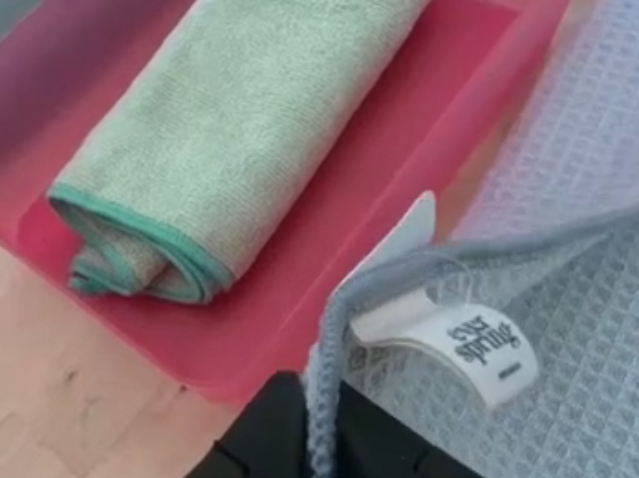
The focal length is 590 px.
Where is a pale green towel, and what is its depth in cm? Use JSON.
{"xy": [187, 173], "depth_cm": 23.3}
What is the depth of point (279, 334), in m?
0.233
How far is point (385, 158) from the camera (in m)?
0.265
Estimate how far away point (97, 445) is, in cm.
23.5
